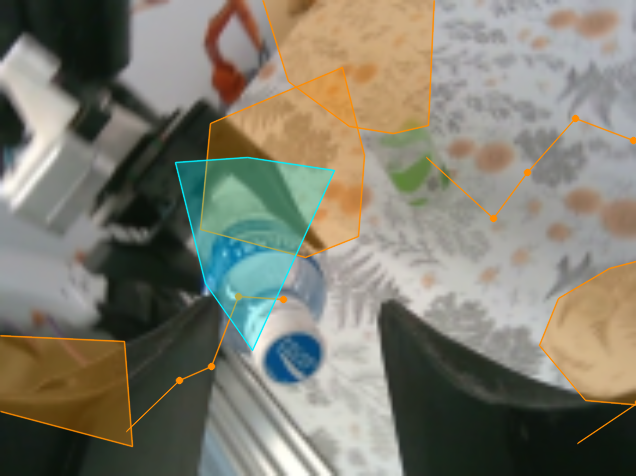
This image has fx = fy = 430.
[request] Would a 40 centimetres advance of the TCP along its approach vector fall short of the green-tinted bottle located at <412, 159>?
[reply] nope
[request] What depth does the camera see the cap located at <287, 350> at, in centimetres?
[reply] approx. 16.9 centimetres
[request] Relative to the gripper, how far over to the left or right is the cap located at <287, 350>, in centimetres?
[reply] left by 0.5 centimetres
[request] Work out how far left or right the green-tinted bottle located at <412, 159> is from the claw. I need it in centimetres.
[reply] right by 10.7 centimetres
